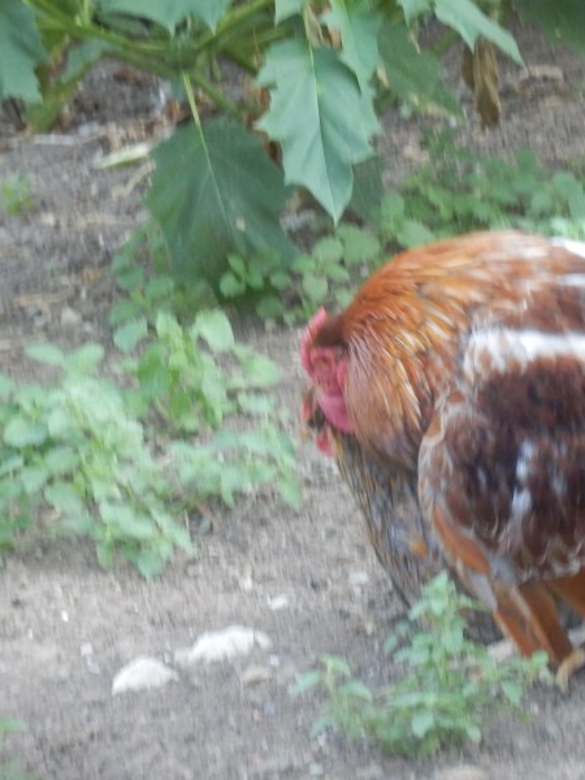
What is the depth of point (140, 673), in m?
4.22
